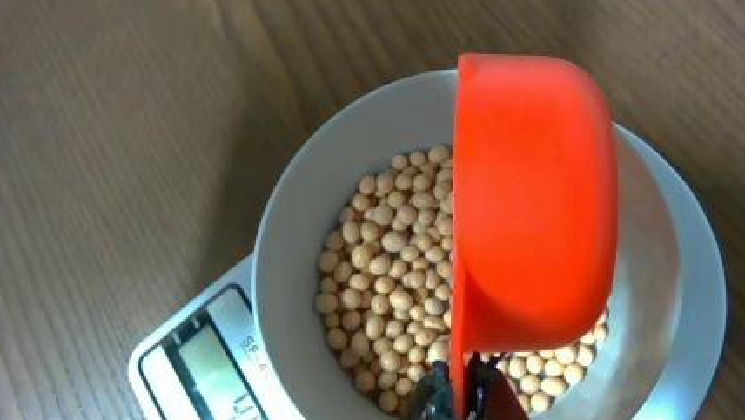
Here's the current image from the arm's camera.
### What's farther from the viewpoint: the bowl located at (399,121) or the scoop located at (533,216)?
The bowl, it's more distant.

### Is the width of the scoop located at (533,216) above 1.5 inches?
No.

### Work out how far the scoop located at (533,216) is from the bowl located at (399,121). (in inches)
Around 4.0 inches, point to point.

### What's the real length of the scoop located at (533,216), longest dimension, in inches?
Somewhere around 2.1 inches.

